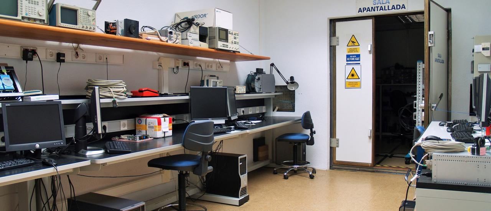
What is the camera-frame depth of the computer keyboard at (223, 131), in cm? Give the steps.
Opposite edges: (213, 130), (232, 130)
Real span parallel to the image plane: about 17.9 cm
Apparent span = 232 - 213 = 19 px
Focal length: about 380 px
Depth = focal length * real span / apparent span = 380 * 17.9 / 19 = 358.0 cm
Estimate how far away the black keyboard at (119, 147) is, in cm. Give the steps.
Opposite edges: (105, 149), (130, 149)
Real span parallel to the image plane: about 16.9 cm
Apparent span = 130 - 105 = 25 px
Depth = focal length * real span / apparent span = 380 * 16.9 / 25 = 256.9 cm
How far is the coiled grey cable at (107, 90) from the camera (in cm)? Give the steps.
Opposite edges: (85, 88), (127, 90)
Real span parallel to the image plane: about 31.8 cm
Apparent span = sqrt((127 - 85)^2 + (90 - 88)^2) = 42 px
Depth = focal length * real span / apparent span = 380 * 31.8 / 42 = 287.7 cm
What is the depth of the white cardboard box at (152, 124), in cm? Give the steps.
Opposite edges: (135, 126), (172, 125)
Real span parallel to the image plane: about 31.3 cm
Apparent span = sqrt((172 - 135)^2 + (126 - 125)^2) = 37 px
Depth = focal length * real span / apparent span = 380 * 31.3 / 37 = 321.5 cm
